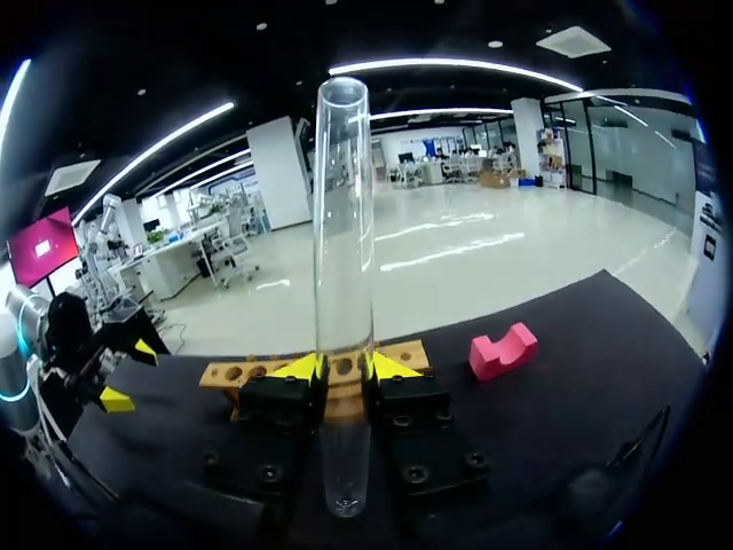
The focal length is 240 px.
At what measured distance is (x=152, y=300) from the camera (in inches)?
117.36

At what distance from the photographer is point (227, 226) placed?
127.20 inches

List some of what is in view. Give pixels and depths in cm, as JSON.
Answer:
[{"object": "test tube", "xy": [344, 287], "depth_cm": 8.7}]

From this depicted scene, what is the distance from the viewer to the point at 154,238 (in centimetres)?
311.6

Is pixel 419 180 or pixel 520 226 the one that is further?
pixel 419 180

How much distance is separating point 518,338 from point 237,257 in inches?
141.21

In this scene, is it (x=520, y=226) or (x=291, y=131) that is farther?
(x=291, y=131)

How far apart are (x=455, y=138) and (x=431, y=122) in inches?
30.92

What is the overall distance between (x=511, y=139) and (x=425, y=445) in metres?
7.338

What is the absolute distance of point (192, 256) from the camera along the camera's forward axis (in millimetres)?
3435

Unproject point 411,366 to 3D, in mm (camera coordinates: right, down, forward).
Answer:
(52, 85, 191)

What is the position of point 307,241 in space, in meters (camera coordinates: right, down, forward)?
(-0.722, -0.418, 3.946)

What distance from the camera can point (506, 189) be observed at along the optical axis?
15.020ft

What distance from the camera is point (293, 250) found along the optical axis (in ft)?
12.111

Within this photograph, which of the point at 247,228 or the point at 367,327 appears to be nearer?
the point at 367,327

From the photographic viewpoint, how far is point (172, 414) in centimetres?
24.4

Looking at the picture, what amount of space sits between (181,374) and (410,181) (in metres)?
6.066

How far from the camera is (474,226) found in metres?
3.030
